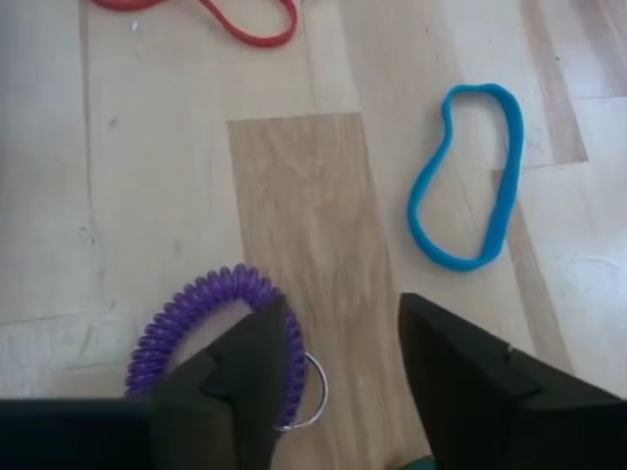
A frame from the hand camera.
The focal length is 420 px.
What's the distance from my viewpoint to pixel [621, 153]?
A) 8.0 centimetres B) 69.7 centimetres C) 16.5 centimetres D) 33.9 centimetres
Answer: C
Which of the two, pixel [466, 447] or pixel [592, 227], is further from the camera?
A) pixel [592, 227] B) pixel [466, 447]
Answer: A
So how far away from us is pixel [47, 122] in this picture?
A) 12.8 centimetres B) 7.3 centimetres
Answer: A
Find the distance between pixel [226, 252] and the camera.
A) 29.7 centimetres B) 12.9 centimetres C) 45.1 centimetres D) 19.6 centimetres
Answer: B
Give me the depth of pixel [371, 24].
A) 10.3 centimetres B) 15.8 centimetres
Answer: B
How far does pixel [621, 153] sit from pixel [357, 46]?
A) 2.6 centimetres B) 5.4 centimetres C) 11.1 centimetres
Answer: C
